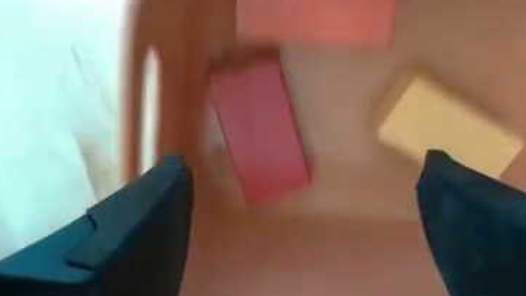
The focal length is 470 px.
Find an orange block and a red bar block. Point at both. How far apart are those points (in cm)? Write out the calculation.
Orange block: pixel (306, 3), depth ≈ 18.2 cm
Red bar block: pixel (251, 100), depth ≈ 19.7 cm
Difference in the image plane ≈ 4.4 cm
Depth difference = 19.7 − 18.2 = 1.5 cm
Straight-line distance = √(difference in the image plane² + depth difference²) = √(4.4² + 1.5²) = 4.6 cm
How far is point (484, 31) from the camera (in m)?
0.204
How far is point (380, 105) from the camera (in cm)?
21.0
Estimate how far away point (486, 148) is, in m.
0.205
